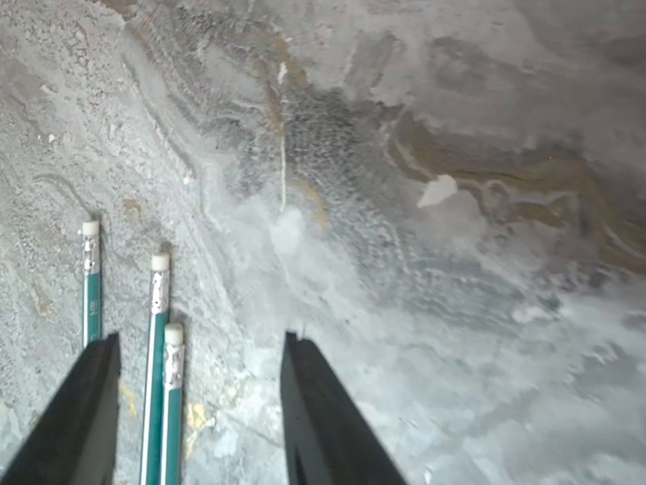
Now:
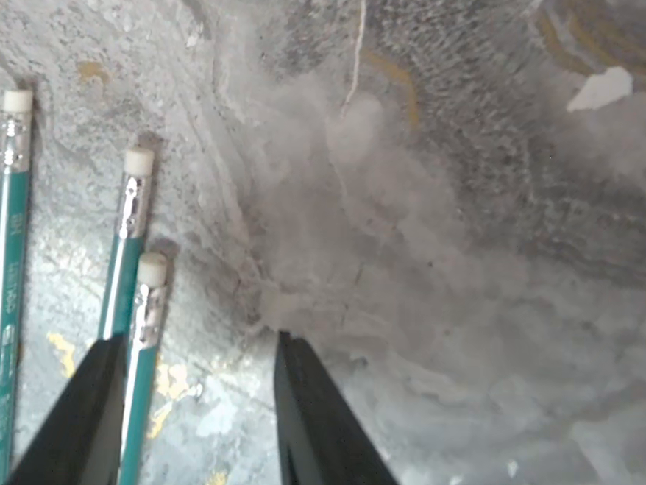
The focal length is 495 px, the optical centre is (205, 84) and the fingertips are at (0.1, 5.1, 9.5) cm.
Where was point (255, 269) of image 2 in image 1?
[238, 332]
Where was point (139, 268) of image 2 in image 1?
[165, 333]
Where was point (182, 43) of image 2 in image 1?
[181, 183]
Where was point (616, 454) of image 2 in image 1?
[499, 463]
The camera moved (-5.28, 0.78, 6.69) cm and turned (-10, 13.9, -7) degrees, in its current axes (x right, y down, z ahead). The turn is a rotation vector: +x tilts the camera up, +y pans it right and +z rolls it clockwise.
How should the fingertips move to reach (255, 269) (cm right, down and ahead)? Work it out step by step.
Match in image 1: (238, 332)
Lens distortion: small
With the camera's turn undone = (238, 332) rotated by (10, -13.9, 7) degrees = (95, 230)
Parallax in x = 95 − 255 = -160 px
Pixels from centre = 95 − 205 = -110 px
Depth = (focal length × move right − pixels from centre × move ahead) ÷ parallax = (495 × (-5.28) − (-110) × 6.69) ÷ (-160) = (-2613.6 − (-735.9)) ÷ (-160) = -1877.7 ÷ (-160) = 11.7 cm
Right of the camera ≈ 1.2 cm
Down from the camera ≈ 4.1 cm
From the fingertips = (right, down, depth) − fingertips = (1.2, 4.1, 11.7) − (0.1, 5.1, 9.5) = (1.1, -1.0, 2.2) cm
Would the fingertips close on that exact spot? no
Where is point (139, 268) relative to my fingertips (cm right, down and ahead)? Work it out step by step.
Match in image 1: (165, 333)
Lens distortion: small
With the camera's turn undone = (165, 333) rotated by (10, -13.9, 7) degrees = (21, 229)
Parallax in x = 21 − 139 = -118 px
Pixels from centre = 21 − 205 = -184 px
Depth = (focal length × move right − pixels from centre × move ahead) ÷ parallax = (495 × (-5.28) − (-184) × 6.69) ÷ (-118) = (-2613.6 − (-1230.96)) ÷ (-118) = -1382.64 ÷ (-118) = 11.7 cm
Right of the camera ≈ -1.5 cm
Down from the camera ≈ 4.1 cm
From the fingertips = (right, down, depth) − fingertips = (-1.5, 4.1, 11.7) − (0.1, 5.1, 9.5) = (-1.6, -1.0, 2.2) cm
Would the fingertips close on that exact spot? no
